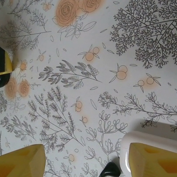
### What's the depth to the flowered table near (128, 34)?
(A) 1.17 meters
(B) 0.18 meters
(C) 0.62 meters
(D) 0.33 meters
(B) 0.18 meters

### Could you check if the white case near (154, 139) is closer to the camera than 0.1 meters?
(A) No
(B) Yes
(A) No

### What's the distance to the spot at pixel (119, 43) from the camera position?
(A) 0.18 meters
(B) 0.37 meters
(A) 0.18 meters

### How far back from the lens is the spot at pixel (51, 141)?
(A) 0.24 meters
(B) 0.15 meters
(A) 0.24 meters

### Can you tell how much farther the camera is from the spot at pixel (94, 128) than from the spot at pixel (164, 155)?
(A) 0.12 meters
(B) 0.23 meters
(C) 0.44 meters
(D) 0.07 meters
(A) 0.12 meters

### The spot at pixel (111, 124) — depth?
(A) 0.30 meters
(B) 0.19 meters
(B) 0.19 meters

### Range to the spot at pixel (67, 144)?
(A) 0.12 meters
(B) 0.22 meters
(B) 0.22 meters

